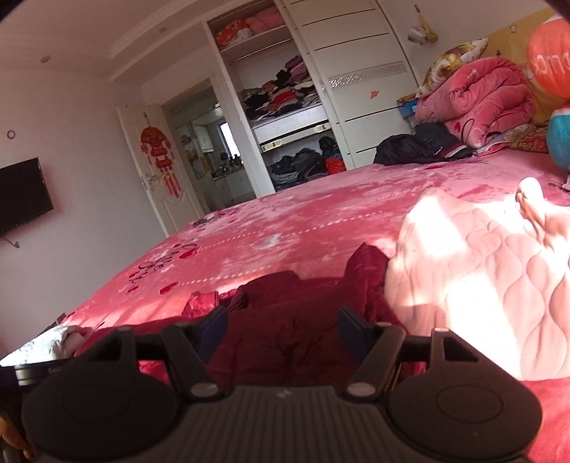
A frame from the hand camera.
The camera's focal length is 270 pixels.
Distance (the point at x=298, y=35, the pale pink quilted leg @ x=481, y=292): 243 cm
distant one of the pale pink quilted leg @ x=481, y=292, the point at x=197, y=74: The point at x=197, y=74
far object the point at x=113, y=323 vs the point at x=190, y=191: The point at x=190, y=191
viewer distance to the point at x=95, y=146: 173 cm
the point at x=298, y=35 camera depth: 173 cm
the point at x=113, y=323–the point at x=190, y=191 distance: 262 cm
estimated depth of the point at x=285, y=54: 208 cm
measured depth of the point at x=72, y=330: 43 cm
